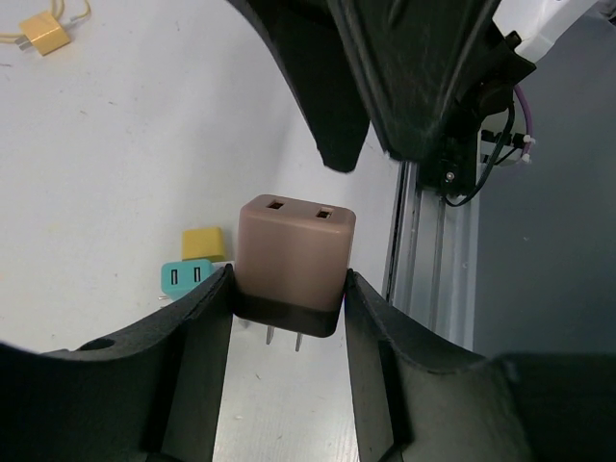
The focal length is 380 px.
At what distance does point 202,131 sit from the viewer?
18.38 inches

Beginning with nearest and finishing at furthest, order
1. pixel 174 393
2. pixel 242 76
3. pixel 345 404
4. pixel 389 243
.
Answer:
pixel 174 393, pixel 345 404, pixel 389 243, pixel 242 76

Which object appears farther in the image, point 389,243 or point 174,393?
point 389,243

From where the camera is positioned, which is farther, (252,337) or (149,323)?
(252,337)

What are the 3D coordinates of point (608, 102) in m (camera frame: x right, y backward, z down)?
(0.415, -0.512, -0.180)

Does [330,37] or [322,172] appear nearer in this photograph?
[330,37]

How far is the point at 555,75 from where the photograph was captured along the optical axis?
1.724ft

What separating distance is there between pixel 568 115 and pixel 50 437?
2.043ft

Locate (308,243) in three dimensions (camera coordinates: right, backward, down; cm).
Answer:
(0.1, -12.7, 0.4)

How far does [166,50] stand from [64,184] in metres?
0.225

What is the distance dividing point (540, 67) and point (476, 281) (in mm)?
342

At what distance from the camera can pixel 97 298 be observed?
0.392 metres

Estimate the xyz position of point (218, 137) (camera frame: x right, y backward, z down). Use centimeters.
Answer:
(-10.8, -46.5, -11.9)

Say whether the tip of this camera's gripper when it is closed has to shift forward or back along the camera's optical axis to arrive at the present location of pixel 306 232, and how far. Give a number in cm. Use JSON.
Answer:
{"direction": "back", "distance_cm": 2.3}

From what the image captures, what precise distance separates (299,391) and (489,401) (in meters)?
0.360

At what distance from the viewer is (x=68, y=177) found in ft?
1.432

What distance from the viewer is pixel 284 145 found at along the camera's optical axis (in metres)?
0.466

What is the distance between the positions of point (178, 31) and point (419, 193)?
39.8 cm

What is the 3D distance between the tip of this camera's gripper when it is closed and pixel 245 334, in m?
0.260

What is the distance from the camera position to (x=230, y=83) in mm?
494

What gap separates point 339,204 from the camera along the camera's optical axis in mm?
443

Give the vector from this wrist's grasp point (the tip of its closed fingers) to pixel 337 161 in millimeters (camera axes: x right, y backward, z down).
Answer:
(20, -19, -50)

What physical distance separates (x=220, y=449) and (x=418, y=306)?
0.794ft

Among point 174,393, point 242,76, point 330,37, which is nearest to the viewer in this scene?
point 174,393

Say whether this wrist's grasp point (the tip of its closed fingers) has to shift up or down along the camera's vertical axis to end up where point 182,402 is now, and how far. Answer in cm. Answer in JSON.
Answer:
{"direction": "down", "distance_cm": 2.0}

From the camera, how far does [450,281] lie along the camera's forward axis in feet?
1.364

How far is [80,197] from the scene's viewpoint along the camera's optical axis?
16.88 inches
